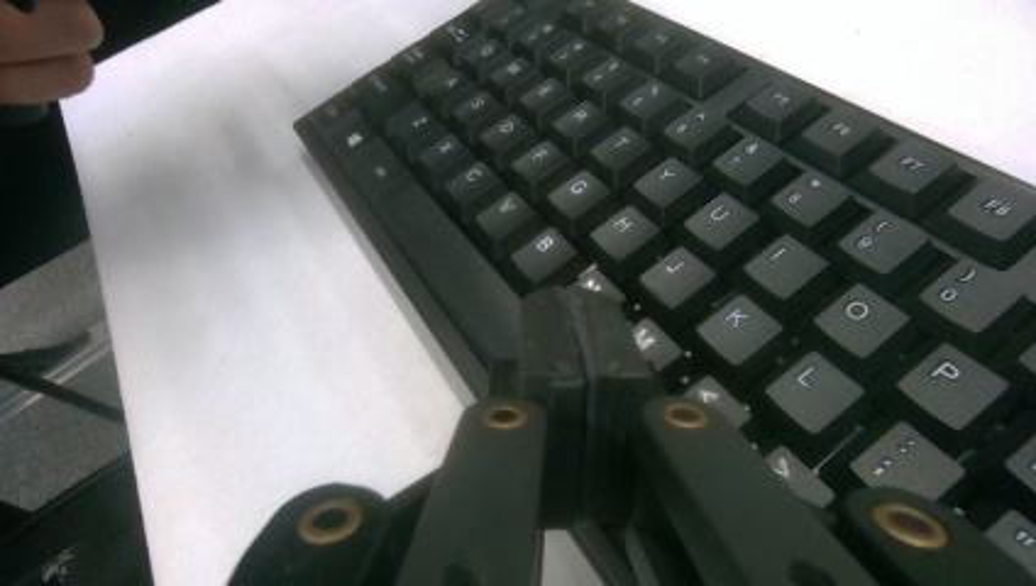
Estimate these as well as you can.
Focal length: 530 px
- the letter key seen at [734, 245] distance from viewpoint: 4.9 in
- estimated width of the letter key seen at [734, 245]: 0.7 in
